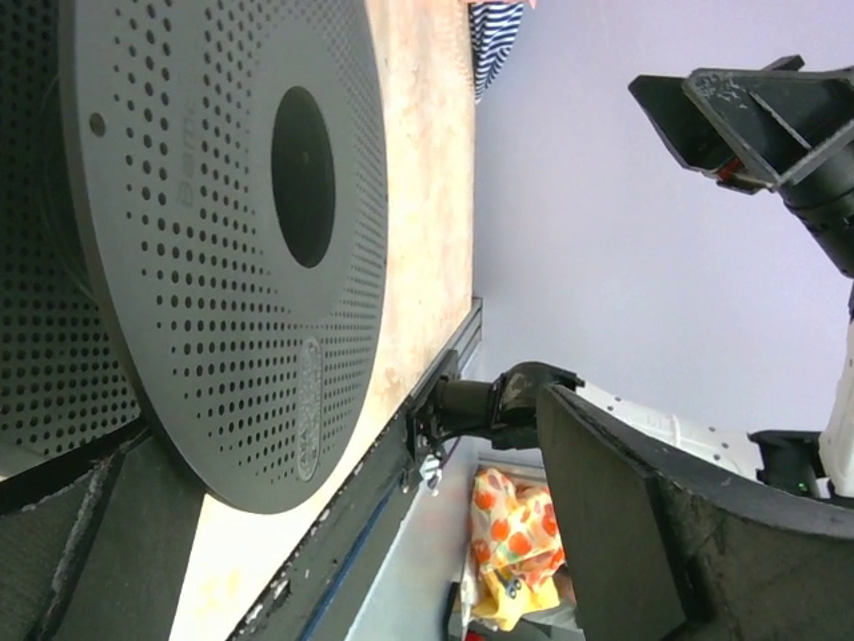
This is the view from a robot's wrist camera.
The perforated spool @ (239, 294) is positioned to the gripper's left.
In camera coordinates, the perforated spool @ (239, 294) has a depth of 14.6 centimeters.
